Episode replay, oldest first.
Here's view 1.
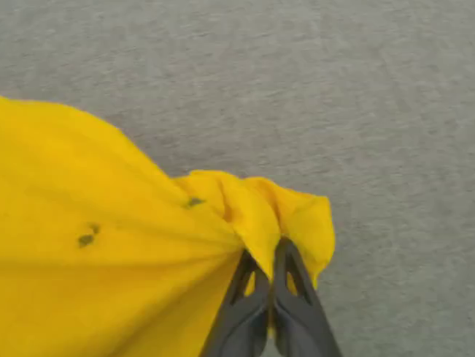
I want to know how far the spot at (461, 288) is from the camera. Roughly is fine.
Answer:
140 millimetres
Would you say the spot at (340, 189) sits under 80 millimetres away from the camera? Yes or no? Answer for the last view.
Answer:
no
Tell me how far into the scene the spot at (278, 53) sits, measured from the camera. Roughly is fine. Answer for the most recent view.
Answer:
202 millimetres
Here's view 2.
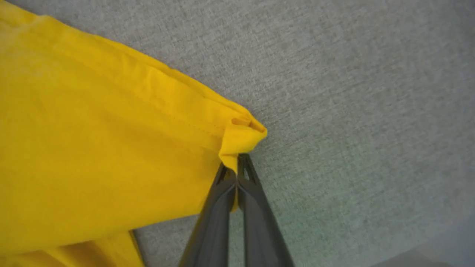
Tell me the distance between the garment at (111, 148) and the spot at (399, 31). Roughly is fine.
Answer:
178 millimetres
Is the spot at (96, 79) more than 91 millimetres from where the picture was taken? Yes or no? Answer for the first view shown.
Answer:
yes
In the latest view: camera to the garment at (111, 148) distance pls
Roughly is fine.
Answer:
106 millimetres
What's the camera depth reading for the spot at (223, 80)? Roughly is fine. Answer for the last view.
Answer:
103 millimetres
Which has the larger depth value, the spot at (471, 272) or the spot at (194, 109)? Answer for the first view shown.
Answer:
the spot at (194, 109)
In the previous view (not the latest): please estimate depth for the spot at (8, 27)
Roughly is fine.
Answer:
231 millimetres
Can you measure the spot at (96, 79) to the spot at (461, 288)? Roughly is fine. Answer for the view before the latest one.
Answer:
204 millimetres
